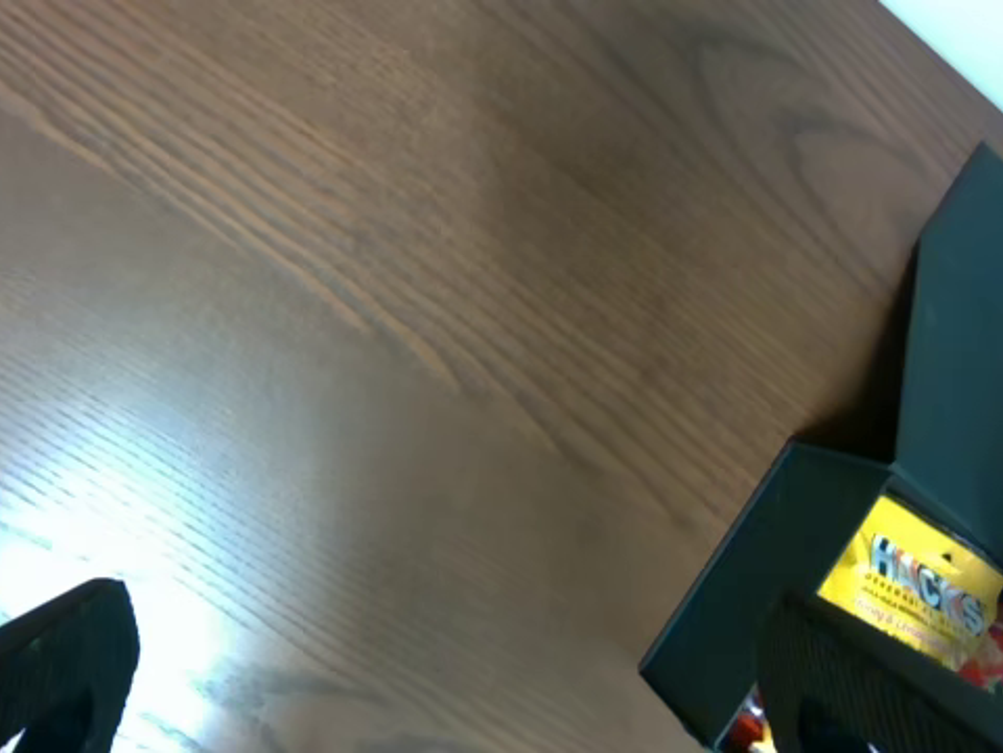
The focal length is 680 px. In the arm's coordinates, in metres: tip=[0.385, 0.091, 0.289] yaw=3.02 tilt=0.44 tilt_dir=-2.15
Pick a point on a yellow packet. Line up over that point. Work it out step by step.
Yellow packet: at (912, 582)
Spot straight below the gripper: (331, 402)
Gap right in the image ≈ 0.310 m
Gap up in the image ≈ -0.094 m
Image right, in the arm's axes = (cos(yaw), sin(yaw)) = (cos(3.02), sin(3.02)) = (-0.993, 0.121)
Image up, in the arm's axes = (-sin(yaw), cos(yaw)) = (-0.121, -0.993)
Move = gap right · image right + gap up · image up = 0.310 · (-0.993, 0.121) + (-0.094) · (-0.121, -0.993) = (-0.296, 0.131) m
Target = tip + move = (0.385, 0.091) + (-0.296, 0.131) = (0.089, 0.222) m
Distance to move = √((-0.296)² + 0.131²) = 0.324 m
Already lined up (within 0.02 m)? 0.324 ≥ 0.02, so no
